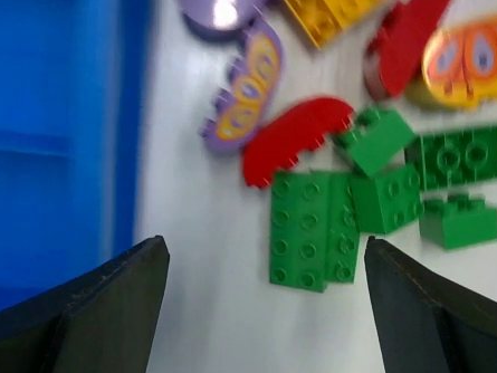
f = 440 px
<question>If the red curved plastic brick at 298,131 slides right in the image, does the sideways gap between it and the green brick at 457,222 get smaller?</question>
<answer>yes</answer>
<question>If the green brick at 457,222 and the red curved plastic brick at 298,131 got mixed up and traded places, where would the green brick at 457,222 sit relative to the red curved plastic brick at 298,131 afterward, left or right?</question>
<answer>left</answer>
